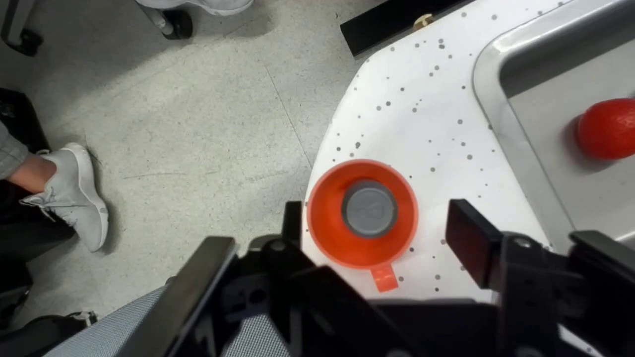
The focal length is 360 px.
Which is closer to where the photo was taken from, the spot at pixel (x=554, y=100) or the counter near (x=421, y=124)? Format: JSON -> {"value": "counter near (x=421, y=124)"}
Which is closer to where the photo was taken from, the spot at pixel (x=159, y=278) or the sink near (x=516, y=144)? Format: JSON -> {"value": "sink near (x=516, y=144)"}
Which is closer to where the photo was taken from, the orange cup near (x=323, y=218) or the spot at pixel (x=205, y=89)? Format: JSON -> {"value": "orange cup near (x=323, y=218)"}
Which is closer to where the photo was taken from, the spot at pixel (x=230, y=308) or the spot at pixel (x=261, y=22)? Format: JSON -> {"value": "spot at pixel (x=230, y=308)"}
